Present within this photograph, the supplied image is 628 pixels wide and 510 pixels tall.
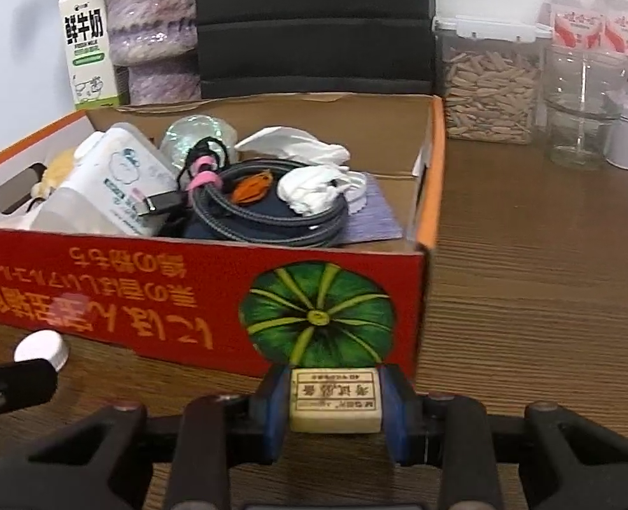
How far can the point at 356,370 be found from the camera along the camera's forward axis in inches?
5.02

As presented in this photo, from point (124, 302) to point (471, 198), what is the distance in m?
0.26

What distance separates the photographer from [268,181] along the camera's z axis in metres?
0.28

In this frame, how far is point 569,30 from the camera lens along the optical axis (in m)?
0.41

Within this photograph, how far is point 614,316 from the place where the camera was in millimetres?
218

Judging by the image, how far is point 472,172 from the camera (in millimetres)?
390

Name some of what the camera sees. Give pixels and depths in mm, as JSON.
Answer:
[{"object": "cream rectangular eraser", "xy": [334, 401], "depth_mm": 119}, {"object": "brown wooden tabletop", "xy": [621, 312], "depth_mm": 220}, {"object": "red cardboard box", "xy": [181, 293], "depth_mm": 182}]

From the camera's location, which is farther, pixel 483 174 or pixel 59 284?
pixel 483 174

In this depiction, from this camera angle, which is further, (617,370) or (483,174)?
(483,174)

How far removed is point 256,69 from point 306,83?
0.06m

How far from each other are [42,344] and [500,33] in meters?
0.44

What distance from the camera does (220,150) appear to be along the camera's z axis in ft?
0.93

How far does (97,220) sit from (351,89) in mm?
316

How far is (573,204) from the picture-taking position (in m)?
0.33

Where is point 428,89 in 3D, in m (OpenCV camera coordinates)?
(0.112, -0.165, 0.441)

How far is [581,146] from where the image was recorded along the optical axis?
0.39 metres

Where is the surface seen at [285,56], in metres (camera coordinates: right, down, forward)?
(-0.031, -0.209, 0.469)

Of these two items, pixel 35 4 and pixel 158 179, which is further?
pixel 35 4
